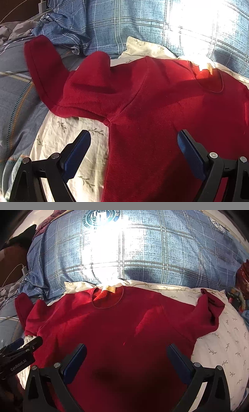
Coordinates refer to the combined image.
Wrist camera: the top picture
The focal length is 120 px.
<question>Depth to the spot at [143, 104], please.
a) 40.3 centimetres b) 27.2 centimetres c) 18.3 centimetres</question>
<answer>c</answer>
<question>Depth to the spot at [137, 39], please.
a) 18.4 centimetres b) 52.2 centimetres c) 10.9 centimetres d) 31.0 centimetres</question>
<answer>d</answer>
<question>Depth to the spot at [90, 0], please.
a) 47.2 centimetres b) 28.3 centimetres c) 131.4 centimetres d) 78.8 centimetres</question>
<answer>b</answer>
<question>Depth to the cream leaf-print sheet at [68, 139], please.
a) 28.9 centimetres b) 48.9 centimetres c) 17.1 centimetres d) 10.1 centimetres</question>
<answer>c</answer>
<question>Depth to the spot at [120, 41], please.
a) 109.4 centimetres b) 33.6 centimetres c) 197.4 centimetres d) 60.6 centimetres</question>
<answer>b</answer>
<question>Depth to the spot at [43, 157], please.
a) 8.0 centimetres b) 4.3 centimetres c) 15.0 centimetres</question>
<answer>c</answer>
